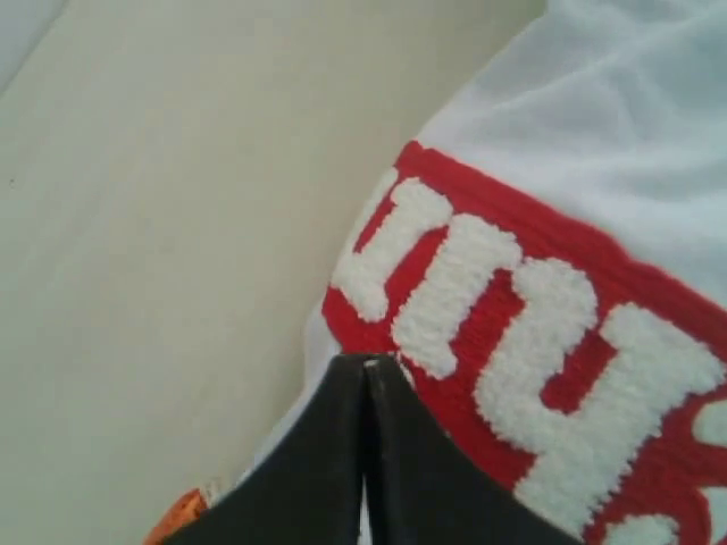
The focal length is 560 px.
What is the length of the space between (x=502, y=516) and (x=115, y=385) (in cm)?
22.7

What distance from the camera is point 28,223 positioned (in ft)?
0.92

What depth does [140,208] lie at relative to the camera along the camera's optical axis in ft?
0.85

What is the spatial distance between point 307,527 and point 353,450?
0.070 ft

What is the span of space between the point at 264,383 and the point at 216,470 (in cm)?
4.0

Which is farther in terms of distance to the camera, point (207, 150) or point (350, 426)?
point (207, 150)

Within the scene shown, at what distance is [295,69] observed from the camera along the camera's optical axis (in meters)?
0.24

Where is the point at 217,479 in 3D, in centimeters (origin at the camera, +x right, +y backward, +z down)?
(-5.8, -22.8, 9.4)

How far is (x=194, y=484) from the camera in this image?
0.757 ft

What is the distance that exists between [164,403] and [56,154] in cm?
13.8

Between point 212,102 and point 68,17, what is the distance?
0.11 m

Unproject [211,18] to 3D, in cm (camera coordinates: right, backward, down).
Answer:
(-6.9, -26.2, -10.6)

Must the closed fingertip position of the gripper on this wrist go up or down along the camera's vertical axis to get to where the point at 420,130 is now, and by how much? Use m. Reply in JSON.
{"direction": "up", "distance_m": 0.078}

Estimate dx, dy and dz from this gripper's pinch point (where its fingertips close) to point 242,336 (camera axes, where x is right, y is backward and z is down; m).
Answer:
(-0.051, -0.114, 0.005)

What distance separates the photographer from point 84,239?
0.27m

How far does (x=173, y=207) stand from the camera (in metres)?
0.25

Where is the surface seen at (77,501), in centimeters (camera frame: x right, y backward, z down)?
(-12.4, -24.8, 11.1)

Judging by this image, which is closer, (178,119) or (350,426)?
(350,426)

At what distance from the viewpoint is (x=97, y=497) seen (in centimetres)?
24.5

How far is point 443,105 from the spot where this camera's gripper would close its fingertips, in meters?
0.14

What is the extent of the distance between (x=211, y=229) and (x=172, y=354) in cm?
5.7

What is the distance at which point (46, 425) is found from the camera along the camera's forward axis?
0.26 m

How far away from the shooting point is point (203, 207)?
0.816ft

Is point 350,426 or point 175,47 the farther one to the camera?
point 175,47

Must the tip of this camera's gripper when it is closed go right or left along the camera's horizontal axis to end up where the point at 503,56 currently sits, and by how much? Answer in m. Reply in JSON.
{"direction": "right", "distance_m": 0.049}
